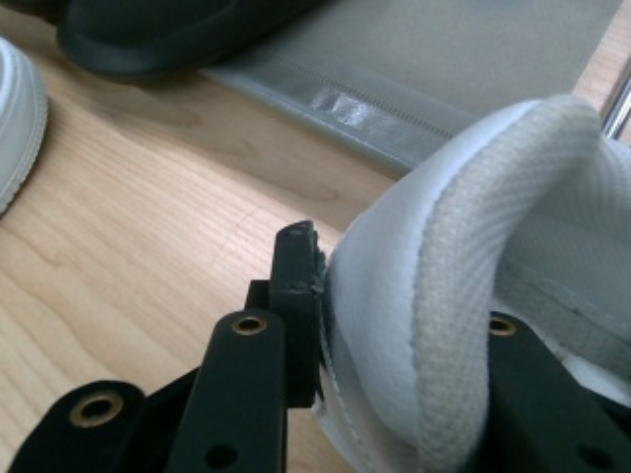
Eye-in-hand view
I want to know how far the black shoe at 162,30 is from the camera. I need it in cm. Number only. 19.5
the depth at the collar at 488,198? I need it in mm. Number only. 64
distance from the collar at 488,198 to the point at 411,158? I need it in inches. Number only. 5.2
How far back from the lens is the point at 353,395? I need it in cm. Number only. 8.1
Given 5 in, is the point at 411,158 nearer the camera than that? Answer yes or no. No
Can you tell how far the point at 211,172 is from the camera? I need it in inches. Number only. 8.1
